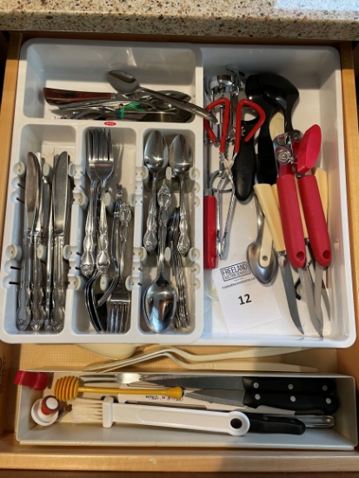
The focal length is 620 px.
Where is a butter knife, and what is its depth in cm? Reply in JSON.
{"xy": [60, 240], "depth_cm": 76.9}
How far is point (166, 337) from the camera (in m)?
0.727
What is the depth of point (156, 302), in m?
0.759
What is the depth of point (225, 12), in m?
0.681
